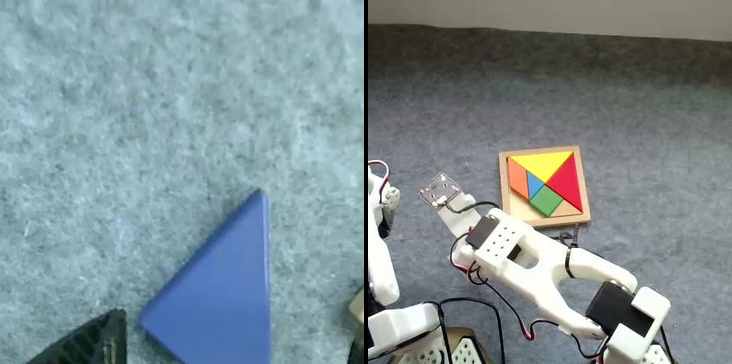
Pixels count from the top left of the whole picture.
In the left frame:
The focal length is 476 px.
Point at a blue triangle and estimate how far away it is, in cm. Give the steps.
Pixel: (224, 303)
Endpoints: (140, 314), (269, 312)
Apparent size = √((269 - 140)² + (314 - 312)²) = 129 px
True size ≈ 3.3 cm
Depth = focal length · true size / apparent size = 476 · 3.3 / 129 = 12.2 cm
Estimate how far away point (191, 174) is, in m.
0.124
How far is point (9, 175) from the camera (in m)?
0.127
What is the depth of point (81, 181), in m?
0.126
